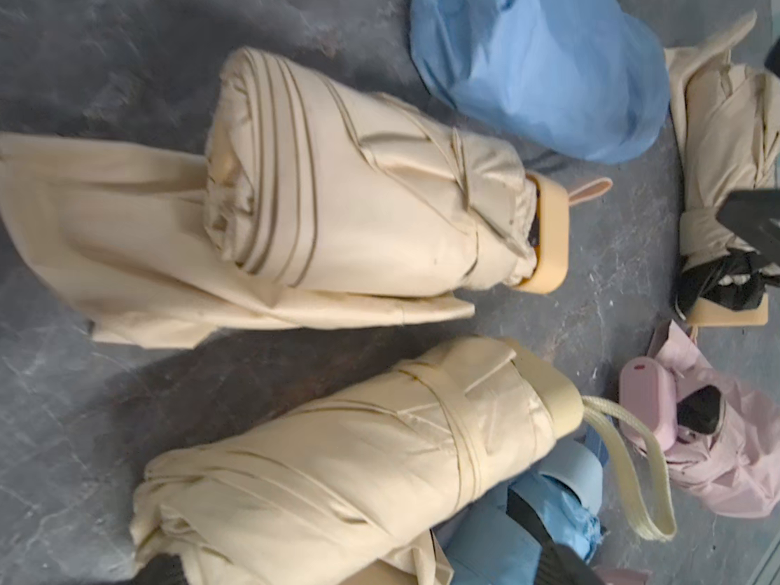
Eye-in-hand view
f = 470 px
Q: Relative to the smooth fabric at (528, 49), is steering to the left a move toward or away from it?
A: away from
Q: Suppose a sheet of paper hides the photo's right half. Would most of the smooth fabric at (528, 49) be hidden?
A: yes
